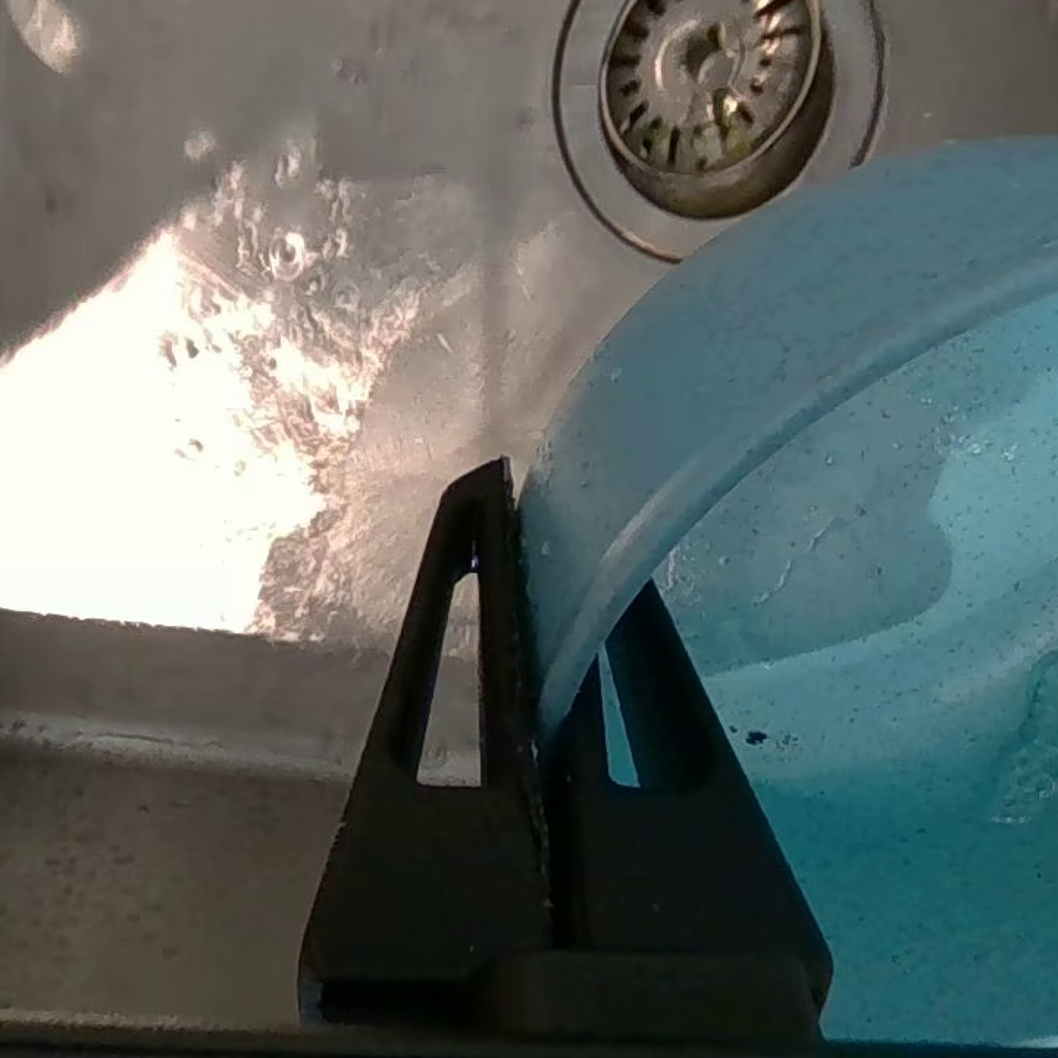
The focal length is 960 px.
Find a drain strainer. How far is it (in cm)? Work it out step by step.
Pixel: (709, 80)
Opposite edges: (598, 110), (829, 110)
Size in the image = 829 − 598 = 231 px
True size ≈ 8.0 cm
Distance from the camera = focal length × true size ÷ size in the image = 960 × 8.0 ÷ 231 = 33.2 cm
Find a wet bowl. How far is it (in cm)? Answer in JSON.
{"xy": [1023, 587], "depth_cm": 17.5}
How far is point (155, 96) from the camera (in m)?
0.290
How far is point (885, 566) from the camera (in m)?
0.173
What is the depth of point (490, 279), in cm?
32.4
